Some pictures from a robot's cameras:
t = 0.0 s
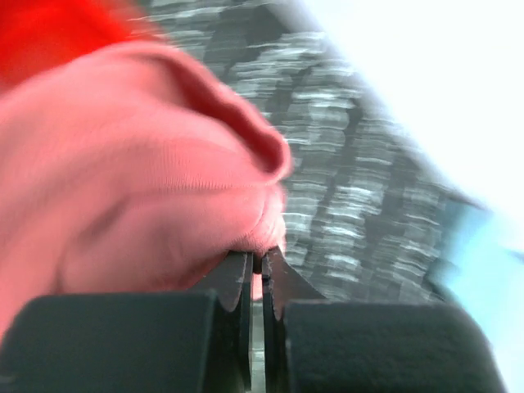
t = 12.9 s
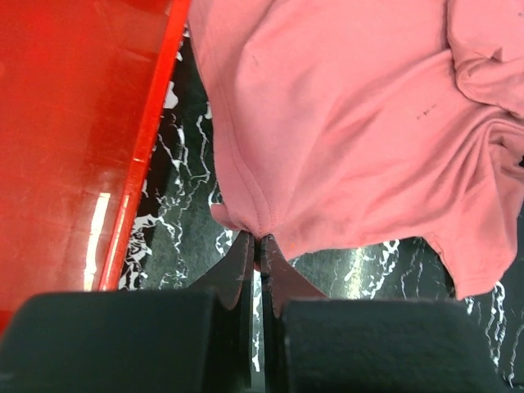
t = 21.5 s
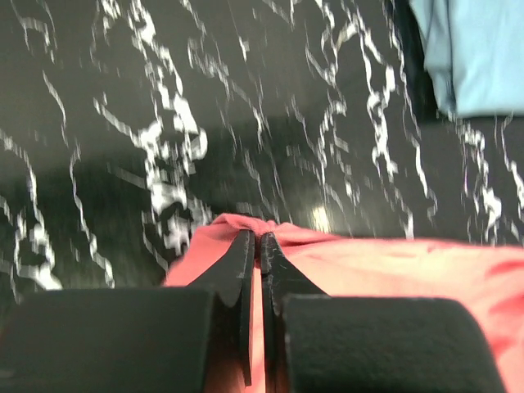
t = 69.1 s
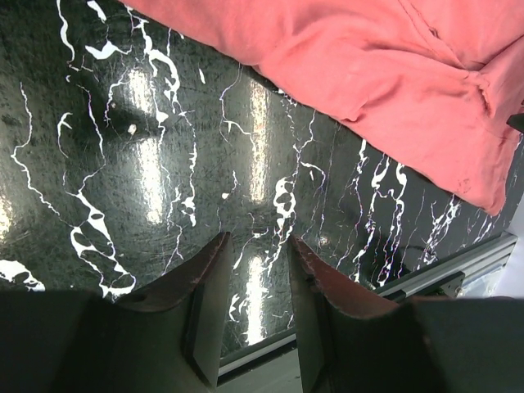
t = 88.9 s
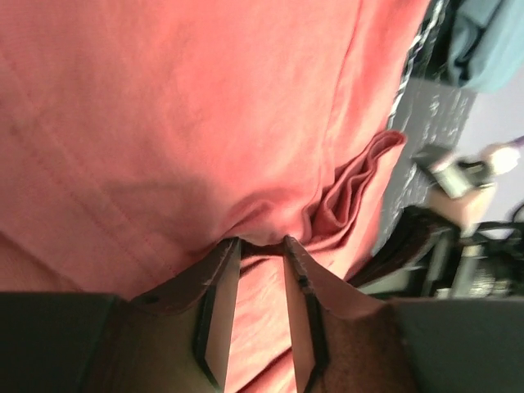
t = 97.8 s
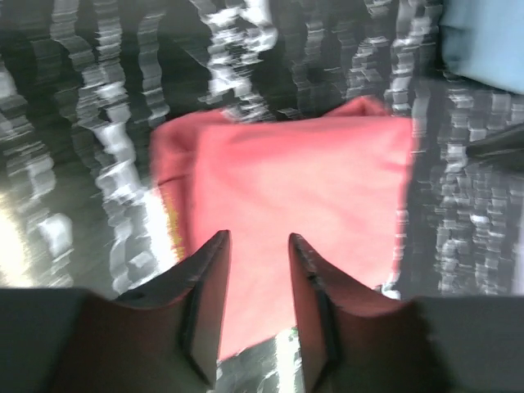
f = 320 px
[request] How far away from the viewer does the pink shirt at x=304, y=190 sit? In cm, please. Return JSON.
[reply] {"value_cm": 27.5}
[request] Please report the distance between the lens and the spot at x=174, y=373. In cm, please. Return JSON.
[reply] {"value_cm": 6.8}
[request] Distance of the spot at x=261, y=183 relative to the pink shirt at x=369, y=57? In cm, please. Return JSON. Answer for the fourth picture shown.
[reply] {"value_cm": 13.8}
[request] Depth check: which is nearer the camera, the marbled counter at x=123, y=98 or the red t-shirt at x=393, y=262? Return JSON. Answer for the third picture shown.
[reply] {"value": "marbled counter"}
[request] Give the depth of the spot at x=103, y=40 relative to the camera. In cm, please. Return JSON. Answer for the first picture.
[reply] {"value_cm": 32.4}
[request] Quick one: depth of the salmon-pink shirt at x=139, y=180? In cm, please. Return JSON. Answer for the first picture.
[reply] {"value_cm": 13.2}
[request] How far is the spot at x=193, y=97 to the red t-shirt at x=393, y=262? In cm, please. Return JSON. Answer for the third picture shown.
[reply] {"value_cm": 23.6}
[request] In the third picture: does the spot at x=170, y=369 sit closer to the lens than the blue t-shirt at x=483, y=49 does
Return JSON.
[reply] {"value": true}
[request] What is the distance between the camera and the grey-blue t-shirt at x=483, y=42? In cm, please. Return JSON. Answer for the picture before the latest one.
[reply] {"value_cm": 27.2}
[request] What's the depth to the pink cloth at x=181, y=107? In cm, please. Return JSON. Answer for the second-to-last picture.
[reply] {"value_cm": 10.8}
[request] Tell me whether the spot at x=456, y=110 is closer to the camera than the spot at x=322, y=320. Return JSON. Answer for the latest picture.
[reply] {"value": false}
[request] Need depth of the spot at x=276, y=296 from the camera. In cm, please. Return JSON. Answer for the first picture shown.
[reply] {"value_cm": 7.6}
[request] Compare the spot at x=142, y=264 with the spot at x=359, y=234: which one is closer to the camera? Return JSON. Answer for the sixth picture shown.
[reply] {"value": "spot at x=142, y=264"}
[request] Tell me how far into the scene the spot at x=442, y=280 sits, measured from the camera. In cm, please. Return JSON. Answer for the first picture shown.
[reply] {"value_cm": 70.6}
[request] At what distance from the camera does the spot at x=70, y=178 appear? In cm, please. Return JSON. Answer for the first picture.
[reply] {"value_cm": 13.4}
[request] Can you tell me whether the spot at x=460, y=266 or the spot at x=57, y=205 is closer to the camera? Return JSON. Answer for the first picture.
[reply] {"value": "spot at x=57, y=205"}
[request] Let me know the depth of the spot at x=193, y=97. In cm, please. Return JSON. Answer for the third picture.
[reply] {"value_cm": 26.9}
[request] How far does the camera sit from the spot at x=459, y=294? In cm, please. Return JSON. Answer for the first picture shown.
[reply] {"value_cm": 73.7}
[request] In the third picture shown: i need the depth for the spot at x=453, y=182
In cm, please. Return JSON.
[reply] {"value_cm": 35.4}
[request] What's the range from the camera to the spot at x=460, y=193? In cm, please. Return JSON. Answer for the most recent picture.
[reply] {"value_cm": 49.1}
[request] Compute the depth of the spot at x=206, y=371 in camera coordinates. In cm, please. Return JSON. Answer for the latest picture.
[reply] {"value_cm": 9.8}
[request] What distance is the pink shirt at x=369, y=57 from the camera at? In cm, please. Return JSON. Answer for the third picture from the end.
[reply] {"value_cm": 26.2}
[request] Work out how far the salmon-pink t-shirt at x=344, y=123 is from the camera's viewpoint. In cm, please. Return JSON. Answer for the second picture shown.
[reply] {"value_cm": 34.9}
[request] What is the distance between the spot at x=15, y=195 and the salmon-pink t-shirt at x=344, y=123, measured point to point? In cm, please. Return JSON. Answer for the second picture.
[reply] {"value_cm": 34.5}
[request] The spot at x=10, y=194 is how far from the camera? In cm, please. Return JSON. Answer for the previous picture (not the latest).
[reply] {"value_cm": 8.0}
